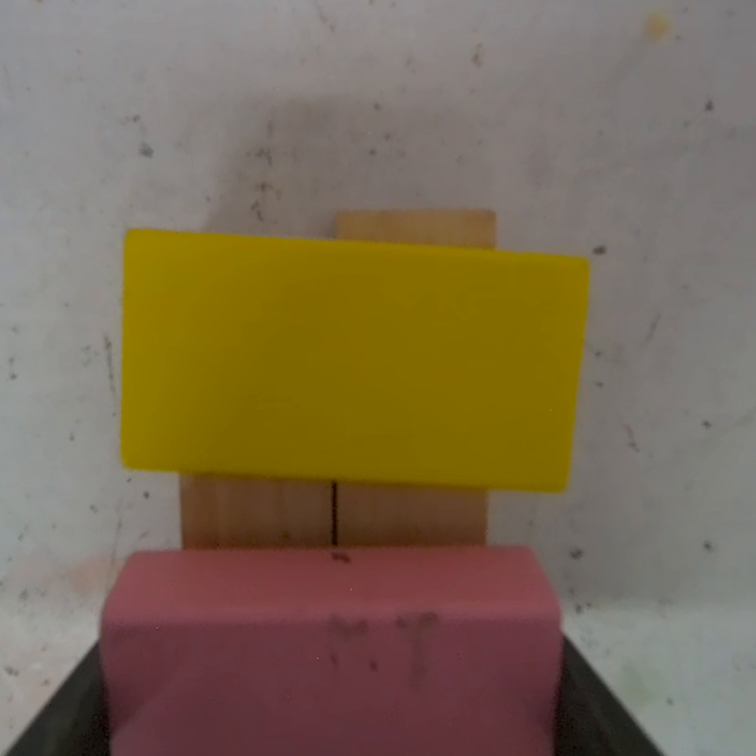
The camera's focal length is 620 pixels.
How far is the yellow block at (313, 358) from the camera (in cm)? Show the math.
True size ≈ 5.9 cm
Endpoints: (122, 349), (577, 372)
Size in pixels = √((577 - 122)² + (372 - 349)²) = 456 px
Depth = focal length · true size / size in pixels = 620 · 5.9 / 456 = 8.0 cm
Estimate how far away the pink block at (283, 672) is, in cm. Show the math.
True size ≈ 6.0 cm
Endpoints: (105, 675), (560, 669)
Size in pixels = √((560 - 105)² + (675 - 669)²) = 455 px
Depth = focal length · true size / size in pixels = 620 · 6.0 / 455 = 8.2 cm
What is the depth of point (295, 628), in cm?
8.0
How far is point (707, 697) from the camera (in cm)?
12.0
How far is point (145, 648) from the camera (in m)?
0.08
